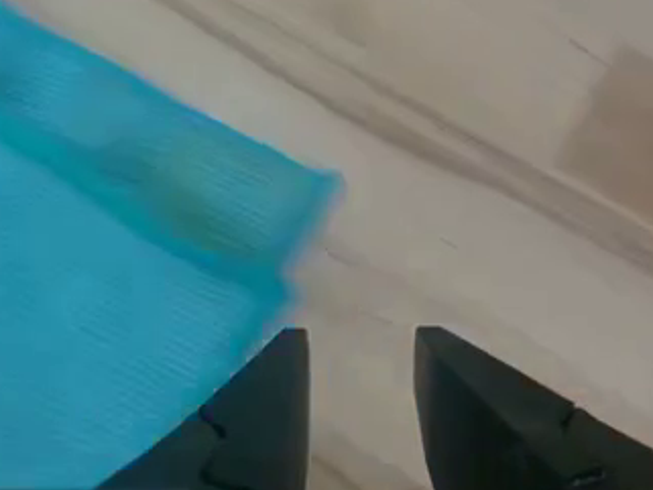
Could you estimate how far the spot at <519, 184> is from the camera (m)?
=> 0.177 metres
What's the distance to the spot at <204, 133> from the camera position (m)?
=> 0.167 metres
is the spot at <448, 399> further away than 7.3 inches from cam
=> no
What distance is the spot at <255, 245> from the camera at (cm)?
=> 16.2 centimetres
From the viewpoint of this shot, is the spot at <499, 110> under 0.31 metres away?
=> yes
